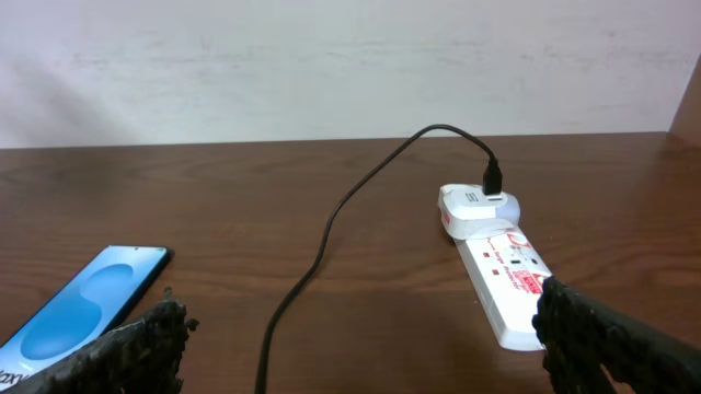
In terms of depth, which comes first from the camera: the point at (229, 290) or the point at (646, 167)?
point at (229, 290)

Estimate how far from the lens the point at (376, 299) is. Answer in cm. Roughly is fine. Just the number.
31

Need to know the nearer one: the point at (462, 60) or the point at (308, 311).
point at (308, 311)

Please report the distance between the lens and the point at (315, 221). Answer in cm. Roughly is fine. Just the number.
41

